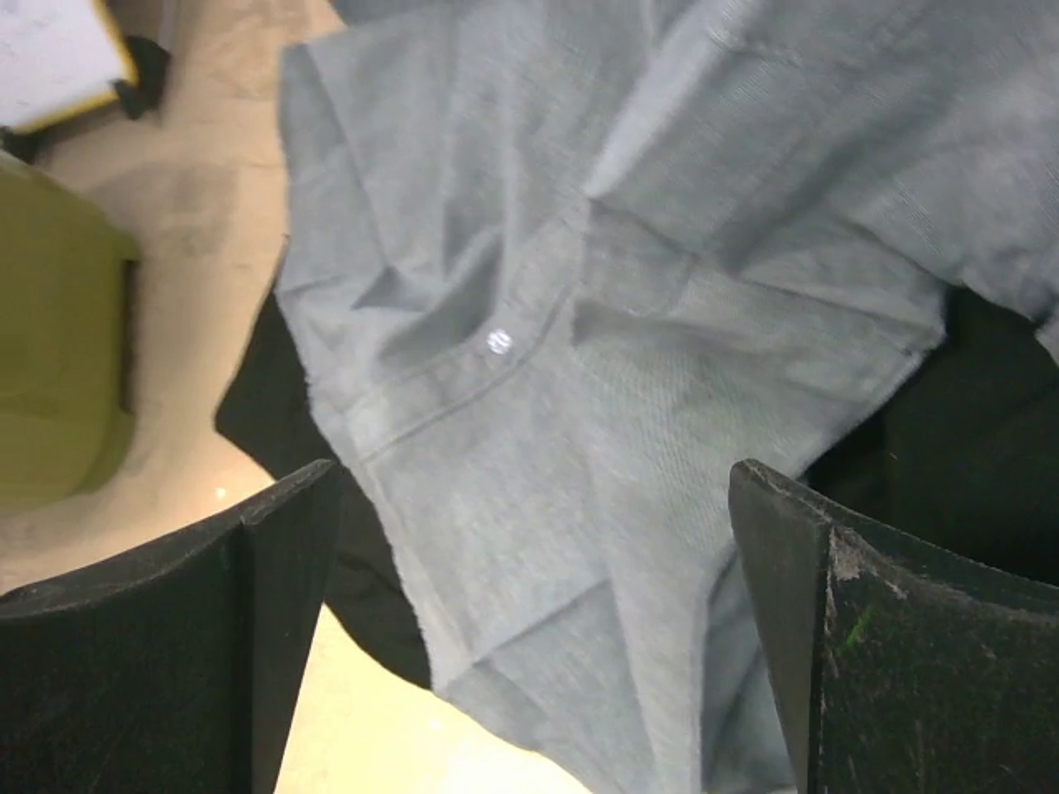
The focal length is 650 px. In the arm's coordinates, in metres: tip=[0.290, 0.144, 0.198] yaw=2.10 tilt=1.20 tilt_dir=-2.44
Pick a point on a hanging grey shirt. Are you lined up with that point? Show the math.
Hanging grey shirt: at (533, 472)
Where the gripper would land if lowered vertically: (627, 510)
Offset right in the image ≈ -0.062 m
Offset up in the image ≈ 0.027 m
Image right, in the arm's axes = (cos(yaw), sin(yaw)) = (cos(2.10), sin(2.10)) = (-0.505, 0.863)
Image up, in the arm's axes = (-sin(yaw), cos(yaw)) = (-0.863, -0.505)
Move = offset right × image right + offset up × image up = -0.062 × (-0.505, 0.863) + 0.027 × (-0.863, -0.505) = (0.008, -0.067) m
Goal = tip + move = (0.290, 0.144) + (0.008, -0.067) = (0.298, 0.077) m
Length of the move = √(0.008² + (-0.067)²) = 0.067 m
Lined up (within 0.02 m)? 0.067 ≥ 0.02, so no
